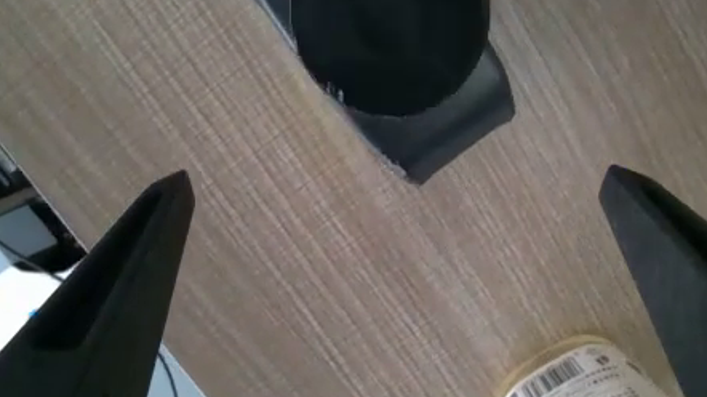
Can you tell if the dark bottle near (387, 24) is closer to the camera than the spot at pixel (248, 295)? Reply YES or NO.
YES
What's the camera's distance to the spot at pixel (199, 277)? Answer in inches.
around 9.0 inches
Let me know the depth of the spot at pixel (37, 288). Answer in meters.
around 0.892 meters
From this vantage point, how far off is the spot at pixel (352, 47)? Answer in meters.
around 0.085 meters
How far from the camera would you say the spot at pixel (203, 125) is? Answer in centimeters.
around 21.7 centimeters
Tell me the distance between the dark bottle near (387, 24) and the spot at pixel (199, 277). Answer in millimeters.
around 174 millimeters
